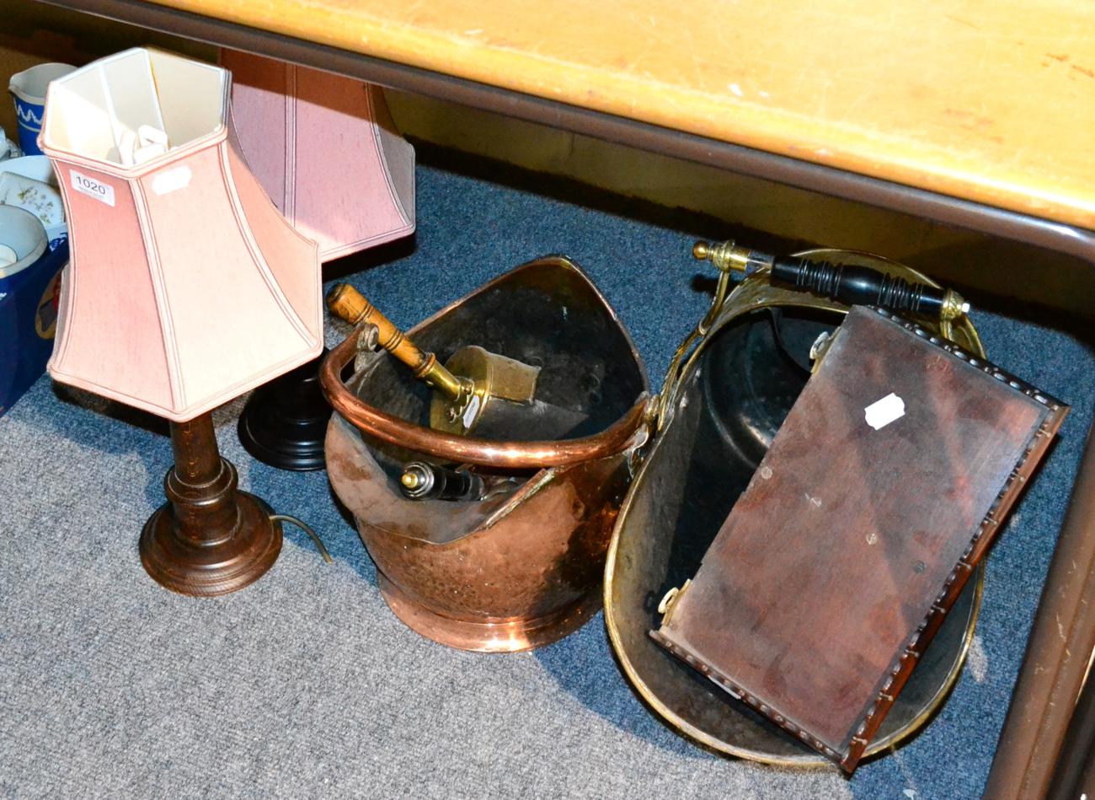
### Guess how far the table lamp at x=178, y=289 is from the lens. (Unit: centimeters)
143 cm.

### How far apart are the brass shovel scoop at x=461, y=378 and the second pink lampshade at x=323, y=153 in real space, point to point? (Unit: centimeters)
22 cm.

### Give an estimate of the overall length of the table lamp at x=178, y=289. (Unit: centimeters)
41 cm.

